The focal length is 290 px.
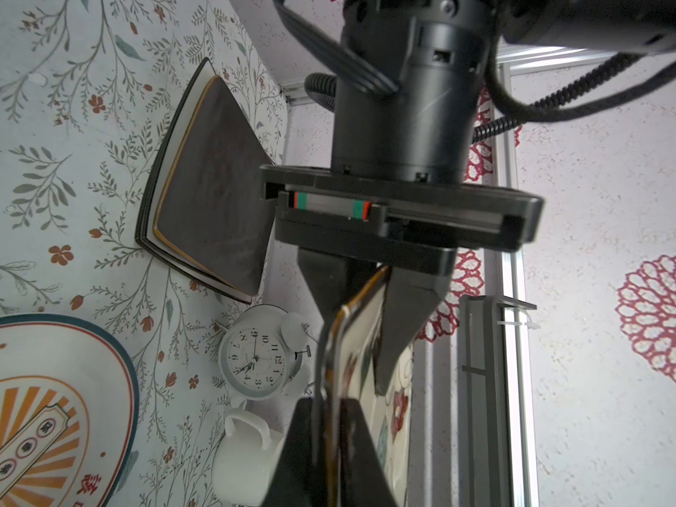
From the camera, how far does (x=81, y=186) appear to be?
0.243 meters

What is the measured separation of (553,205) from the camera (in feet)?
1.615

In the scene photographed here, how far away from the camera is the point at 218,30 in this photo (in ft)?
1.331

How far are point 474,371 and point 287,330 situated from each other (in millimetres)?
236

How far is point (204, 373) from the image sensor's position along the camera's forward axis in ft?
1.291

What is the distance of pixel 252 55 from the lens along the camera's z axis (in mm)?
488

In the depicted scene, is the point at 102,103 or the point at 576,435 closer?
the point at 102,103

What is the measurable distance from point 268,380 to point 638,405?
493mm

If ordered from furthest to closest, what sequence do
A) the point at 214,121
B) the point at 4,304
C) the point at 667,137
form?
1. the point at 667,137
2. the point at 214,121
3. the point at 4,304

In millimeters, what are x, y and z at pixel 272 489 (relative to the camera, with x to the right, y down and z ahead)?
(-14, 47, 62)

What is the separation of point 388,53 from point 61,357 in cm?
28.4

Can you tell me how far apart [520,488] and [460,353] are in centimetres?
17.9

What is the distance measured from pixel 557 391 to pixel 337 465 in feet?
1.627

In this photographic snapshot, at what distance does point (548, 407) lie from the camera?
1.407 ft

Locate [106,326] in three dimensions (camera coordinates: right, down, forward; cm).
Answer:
(-21.6, 6.4, 26.8)

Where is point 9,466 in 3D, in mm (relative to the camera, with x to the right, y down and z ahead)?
(-218, 132, 189)

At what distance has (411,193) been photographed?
0.110 metres

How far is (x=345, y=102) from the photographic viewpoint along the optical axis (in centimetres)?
12.0

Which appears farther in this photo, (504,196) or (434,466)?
(434,466)

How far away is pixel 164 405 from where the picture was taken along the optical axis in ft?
1.084

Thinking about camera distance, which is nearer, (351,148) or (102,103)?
(351,148)

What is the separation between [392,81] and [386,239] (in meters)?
0.053

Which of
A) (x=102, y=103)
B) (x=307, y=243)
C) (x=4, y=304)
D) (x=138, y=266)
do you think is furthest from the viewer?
(x=138, y=266)
